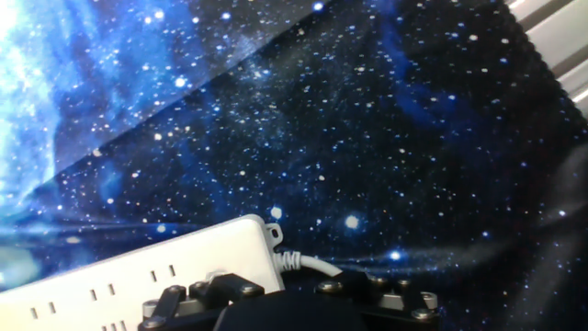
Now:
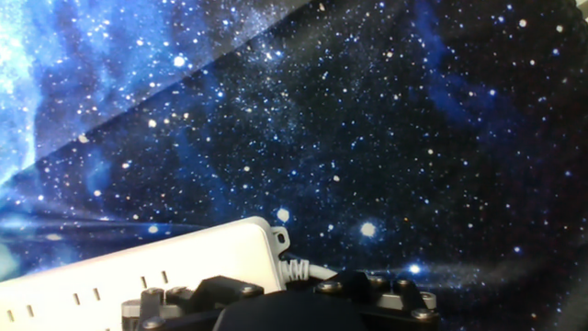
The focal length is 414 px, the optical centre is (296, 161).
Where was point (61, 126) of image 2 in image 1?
[77, 142]
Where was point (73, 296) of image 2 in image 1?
[90, 292]
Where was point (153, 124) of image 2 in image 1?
[159, 137]
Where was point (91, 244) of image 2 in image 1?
[105, 246]
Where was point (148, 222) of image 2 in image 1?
[157, 223]
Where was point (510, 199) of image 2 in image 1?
[475, 189]
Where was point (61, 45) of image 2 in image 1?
[77, 72]
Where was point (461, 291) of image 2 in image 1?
[437, 272]
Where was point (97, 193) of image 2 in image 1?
[110, 201]
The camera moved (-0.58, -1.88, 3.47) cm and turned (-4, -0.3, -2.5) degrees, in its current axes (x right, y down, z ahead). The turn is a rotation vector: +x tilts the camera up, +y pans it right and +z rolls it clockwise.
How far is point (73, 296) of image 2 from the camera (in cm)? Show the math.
Match in image 1: (90, 292)
Lens distortion: small
With the camera's turn undone = (90, 292) rotated by (4, 0.3, 2.5) degrees = (92, 252)
Disparity in y = 252 − 296 = -44 px
Pixels from centre = 252 − 161 = 91 px
Depth = (focal length × move down − pixels from centre × move ahead) ÷ disparity = (414 × (-1.88) − 91 × 3.47) ÷ (-44) = (-778.32 − 315.77) ÷ (-44) = -1094.09 ÷ (-44) = 24.9 cm
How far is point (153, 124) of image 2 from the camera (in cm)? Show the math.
Match in image 1: (159, 137)
Lens distortion: small
With the camera's turn undone = (159, 137) rotated by (4, 0.3, 2.5) degrees = (162, 102)
Disparity in y = 102 − 124 = -22 px
Pixels from centre = 102 − 161 = -59 px
Depth = (focal length × move down − pixels from centre × move ahead) ÷ disparity = (414 × (-1.88) − (-59) × 3.47) ÷ (-22) = (-778.32 − (-204.73)) ÷ (-22) = -573.59 ÷ (-22) = 26.1 cm
